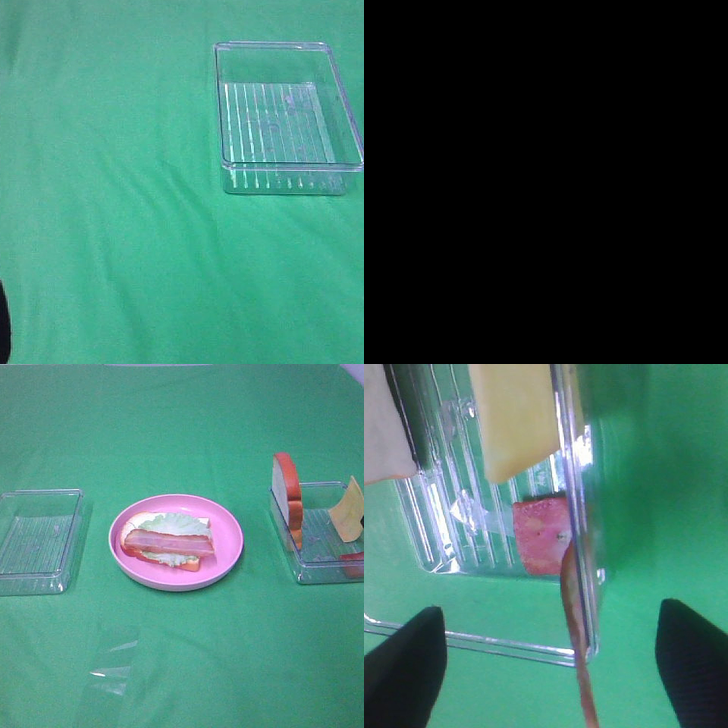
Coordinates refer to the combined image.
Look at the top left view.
Determine the axial distance between the fingertips and the tray located at (283, 120). [inches] Leave out the unit.

16.8

Is the tray located at (283, 120) on the gripper's right or left side?

right

